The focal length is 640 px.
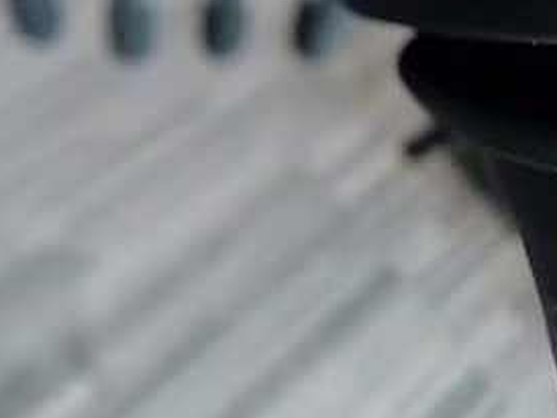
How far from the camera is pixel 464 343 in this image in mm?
732

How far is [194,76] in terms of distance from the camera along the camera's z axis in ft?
2.215

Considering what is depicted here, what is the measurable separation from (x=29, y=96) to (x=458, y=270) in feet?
1.646

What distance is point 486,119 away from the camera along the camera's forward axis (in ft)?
0.304

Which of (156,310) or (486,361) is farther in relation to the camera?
(486,361)

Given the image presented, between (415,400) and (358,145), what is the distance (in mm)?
277

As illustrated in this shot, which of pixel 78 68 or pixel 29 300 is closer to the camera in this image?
pixel 29 300

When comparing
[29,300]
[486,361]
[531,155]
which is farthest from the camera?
[486,361]

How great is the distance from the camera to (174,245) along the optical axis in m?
0.615

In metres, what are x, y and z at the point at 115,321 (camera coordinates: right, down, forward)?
(-0.148, 0.102, 0.572)

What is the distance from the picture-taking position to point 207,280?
0.621m

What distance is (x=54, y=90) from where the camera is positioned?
601mm

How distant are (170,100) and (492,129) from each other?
1.928 ft

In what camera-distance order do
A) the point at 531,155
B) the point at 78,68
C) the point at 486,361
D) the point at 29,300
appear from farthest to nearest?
the point at 486,361, the point at 78,68, the point at 29,300, the point at 531,155

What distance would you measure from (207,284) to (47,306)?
0.151m

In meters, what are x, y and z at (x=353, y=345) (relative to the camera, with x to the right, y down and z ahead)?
(0.074, 0.138, 0.672)

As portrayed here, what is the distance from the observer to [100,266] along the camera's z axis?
1.898 ft

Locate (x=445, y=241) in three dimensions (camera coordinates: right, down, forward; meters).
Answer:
(0.187, 0.036, 0.759)

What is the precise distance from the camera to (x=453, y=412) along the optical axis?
2.308ft

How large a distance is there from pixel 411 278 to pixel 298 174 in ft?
0.549

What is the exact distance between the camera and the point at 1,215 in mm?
550

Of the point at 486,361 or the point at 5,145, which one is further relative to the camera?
the point at 486,361
